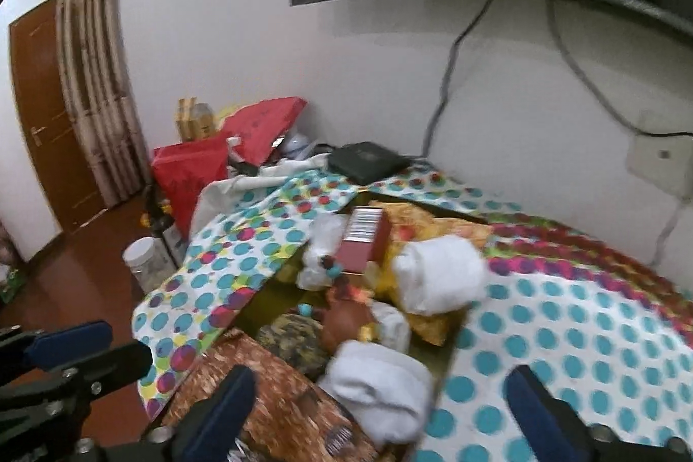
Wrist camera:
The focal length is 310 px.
will need to grip the white towel at (440,274), how wide is it
(in m) Number only.
Answer: 0.064
Depth to the white towel at (440,274), please. (in m) Number only.
Answer: 0.209
